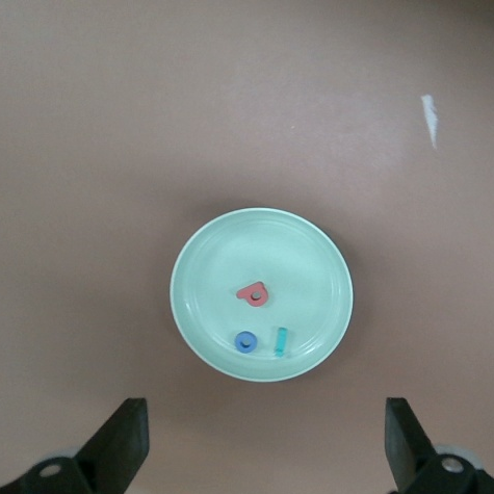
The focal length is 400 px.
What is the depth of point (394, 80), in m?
0.410
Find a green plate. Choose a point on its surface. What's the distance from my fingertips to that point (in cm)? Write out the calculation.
Where the fingertips would meet: pixel (268, 406), depth ≈ 16.4 cm
Green plate: pixel (275, 249), depth ≈ 44.8 cm
Forward = object depth − fingertip depth = 44.8 − 16.4 = 28.4 cm
Right of the fingertips ≈ -1.0 cm
Down from the fingertips ≈ -6.8 cm
Straight-line distance = √(forward² + right² + down²) = √(28.4² + (-1.0)² + (-6.8)²) = 29.2 cm
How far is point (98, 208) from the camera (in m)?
0.449
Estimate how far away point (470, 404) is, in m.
0.486
